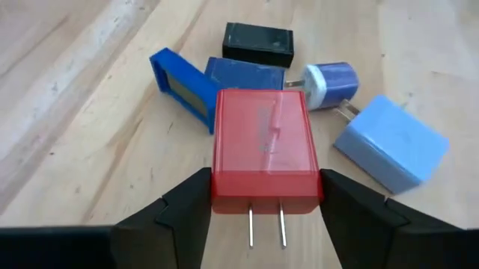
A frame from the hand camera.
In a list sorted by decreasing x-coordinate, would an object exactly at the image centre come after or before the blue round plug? after
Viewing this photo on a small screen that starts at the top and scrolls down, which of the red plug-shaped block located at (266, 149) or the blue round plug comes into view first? the blue round plug
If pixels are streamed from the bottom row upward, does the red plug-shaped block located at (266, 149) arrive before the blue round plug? yes
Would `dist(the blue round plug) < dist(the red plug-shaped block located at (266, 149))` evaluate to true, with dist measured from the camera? no
